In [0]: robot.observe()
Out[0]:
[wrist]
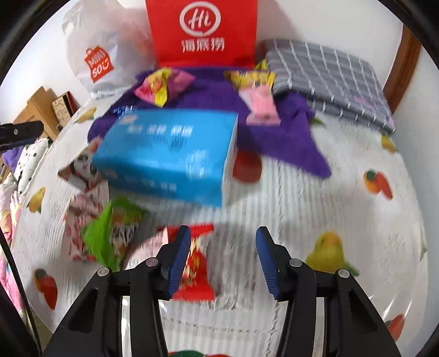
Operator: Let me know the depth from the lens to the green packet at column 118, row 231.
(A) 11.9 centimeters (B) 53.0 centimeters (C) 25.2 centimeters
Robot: A
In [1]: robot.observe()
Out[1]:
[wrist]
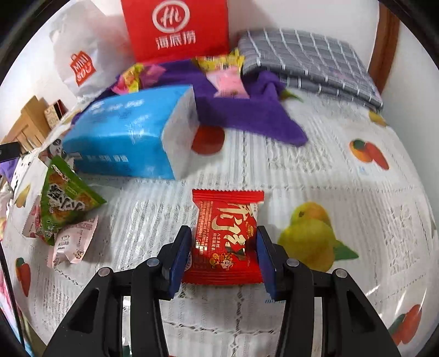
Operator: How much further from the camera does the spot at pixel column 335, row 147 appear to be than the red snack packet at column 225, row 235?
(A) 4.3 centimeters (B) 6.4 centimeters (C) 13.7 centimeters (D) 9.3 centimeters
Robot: B
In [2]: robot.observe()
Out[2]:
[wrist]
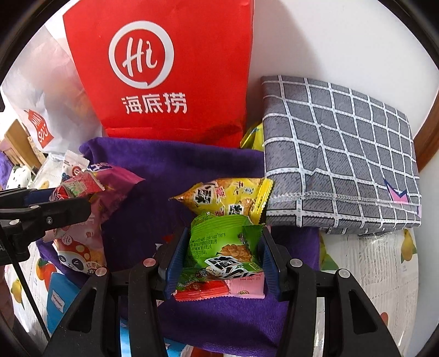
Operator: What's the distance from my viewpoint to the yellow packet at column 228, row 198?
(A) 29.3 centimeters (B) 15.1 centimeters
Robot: B
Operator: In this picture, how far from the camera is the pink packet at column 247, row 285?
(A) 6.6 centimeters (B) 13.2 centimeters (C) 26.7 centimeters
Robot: B
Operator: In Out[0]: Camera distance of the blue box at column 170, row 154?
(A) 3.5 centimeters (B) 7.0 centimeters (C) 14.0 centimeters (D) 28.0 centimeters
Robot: C
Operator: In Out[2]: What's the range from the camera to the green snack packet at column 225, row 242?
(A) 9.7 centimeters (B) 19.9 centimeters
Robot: A
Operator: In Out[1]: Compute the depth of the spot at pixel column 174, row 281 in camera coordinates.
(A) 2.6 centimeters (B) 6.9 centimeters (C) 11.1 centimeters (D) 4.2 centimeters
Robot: B
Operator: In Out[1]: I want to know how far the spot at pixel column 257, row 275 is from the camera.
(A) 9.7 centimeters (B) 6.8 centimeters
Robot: A
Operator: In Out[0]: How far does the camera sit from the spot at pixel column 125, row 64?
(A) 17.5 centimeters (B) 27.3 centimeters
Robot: B
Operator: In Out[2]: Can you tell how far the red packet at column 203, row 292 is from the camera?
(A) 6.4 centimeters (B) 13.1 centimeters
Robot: B
